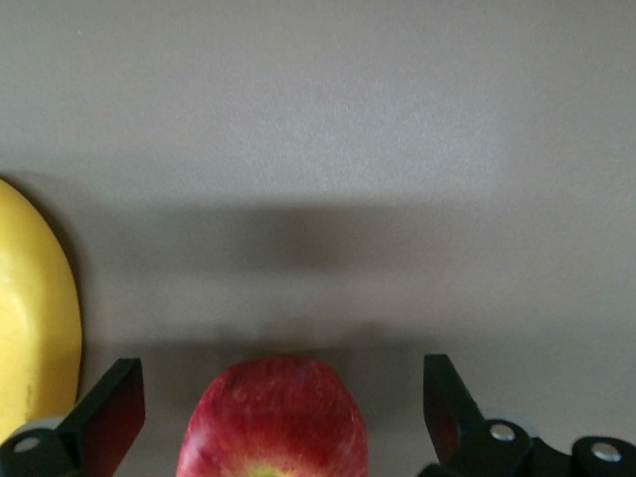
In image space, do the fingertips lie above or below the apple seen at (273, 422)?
above

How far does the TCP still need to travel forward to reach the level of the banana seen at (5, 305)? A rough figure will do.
7mm

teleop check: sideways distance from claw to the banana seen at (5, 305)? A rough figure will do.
102mm to the left

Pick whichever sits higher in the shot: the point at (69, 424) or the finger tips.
the finger tips

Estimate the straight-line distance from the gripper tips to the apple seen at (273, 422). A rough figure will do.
20mm

